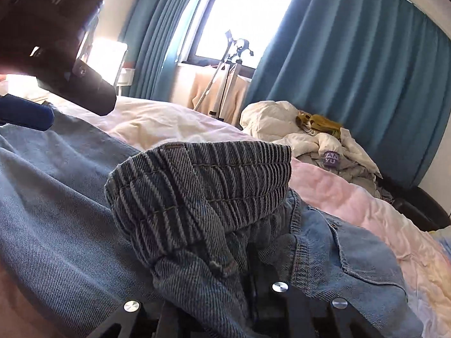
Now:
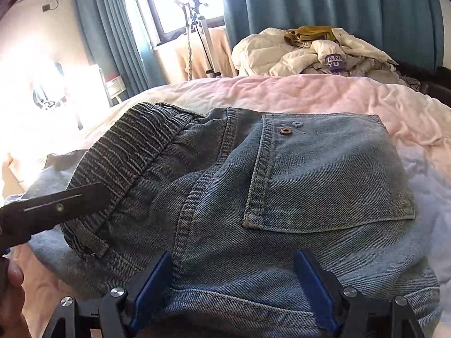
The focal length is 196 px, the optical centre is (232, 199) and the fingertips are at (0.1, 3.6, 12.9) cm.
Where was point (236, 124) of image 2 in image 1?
[300, 206]
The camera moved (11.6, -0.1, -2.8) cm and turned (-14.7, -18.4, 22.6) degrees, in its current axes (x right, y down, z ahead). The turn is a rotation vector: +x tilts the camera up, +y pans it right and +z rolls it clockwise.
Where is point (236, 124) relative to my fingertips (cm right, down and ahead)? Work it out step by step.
Match in image 1: (300, 206)
Lens distortion: small
Without the rotation = (300, 206) rotated by (14.7, 18.4, -22.6) degrees = (372, 104)
Disparity in x = 372 - 236 = 136 px
Pixels from centre = 372 - 232 = 140 px
Depth = (focal length * move right - pixels from centre * move ahead) / disparity = (196 * 11.6 - 140 * (-2.8)) / 136 = (2273.6 - (-392)) / 136 = 2665.6 / 136 = 19.6 cm
Right of the camera ~ 0.4 cm
Down from the camera ~ -8.0 cm
From the fingertips = (right, down, depth) - fingertips = (0.4, -8.0, 19.6) - (0.1, 3.6, 12.9) = (0.3, -11.6, 6.7) cm
Between the fingers? no
